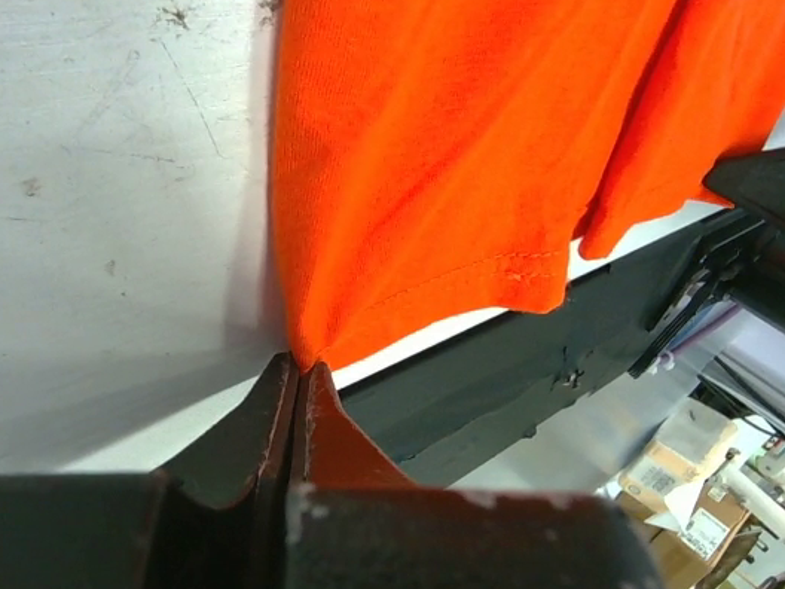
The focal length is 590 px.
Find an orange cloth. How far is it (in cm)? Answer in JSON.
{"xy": [491, 101], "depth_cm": 13.2}
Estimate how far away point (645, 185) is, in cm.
20.6
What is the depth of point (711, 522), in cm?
142.5
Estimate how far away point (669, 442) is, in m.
0.772
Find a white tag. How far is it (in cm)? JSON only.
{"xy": [705, 533], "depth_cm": 143.4}
